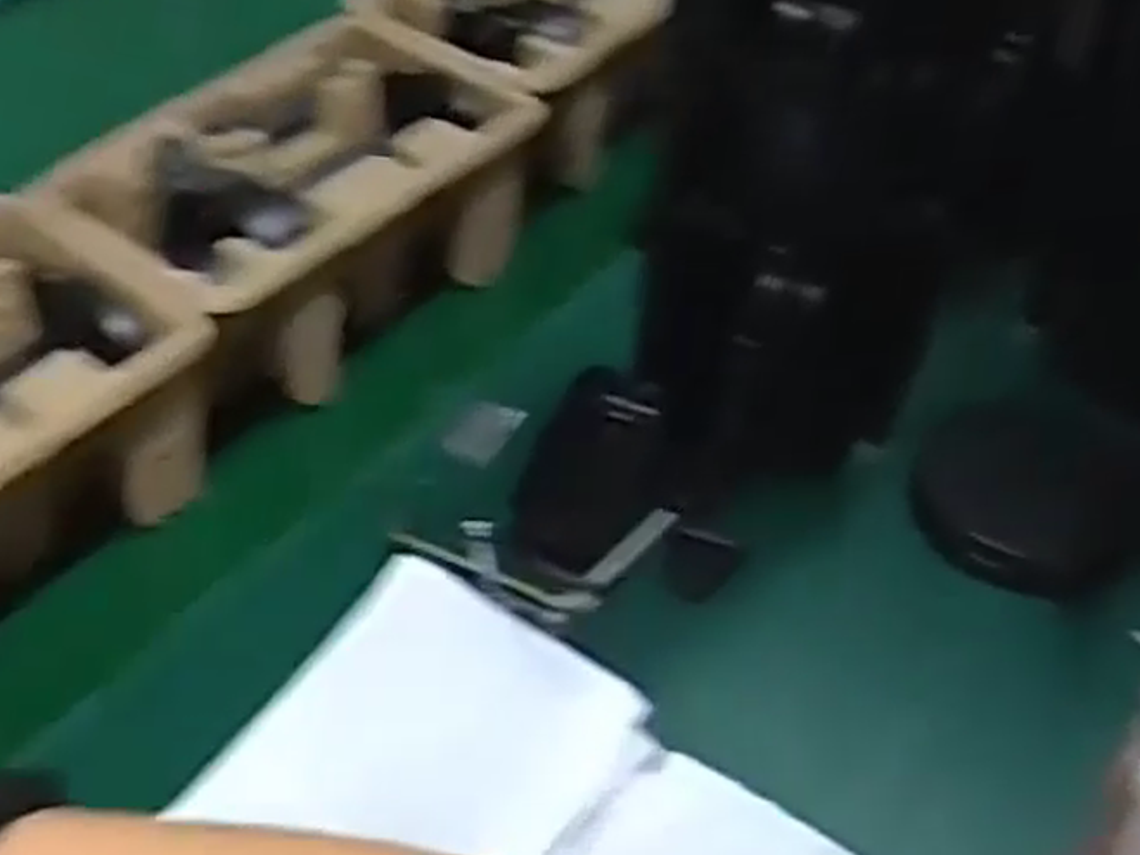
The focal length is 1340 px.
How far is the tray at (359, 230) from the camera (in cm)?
69.7
